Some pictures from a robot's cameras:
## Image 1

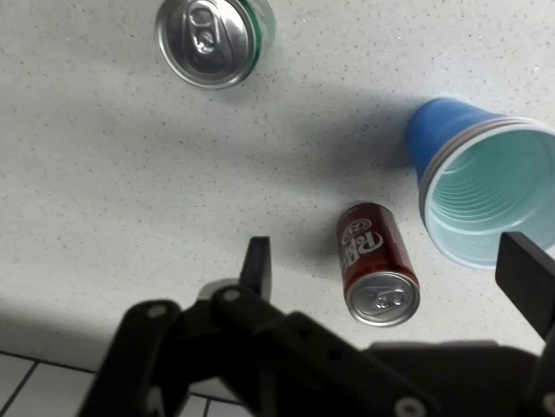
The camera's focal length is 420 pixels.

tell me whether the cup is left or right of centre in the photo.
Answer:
right
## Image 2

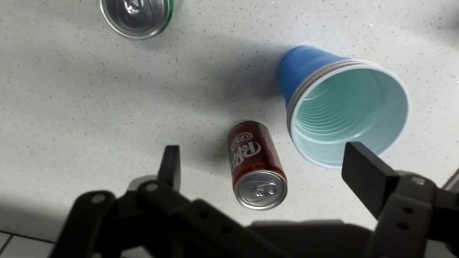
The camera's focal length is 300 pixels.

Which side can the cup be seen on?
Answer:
right
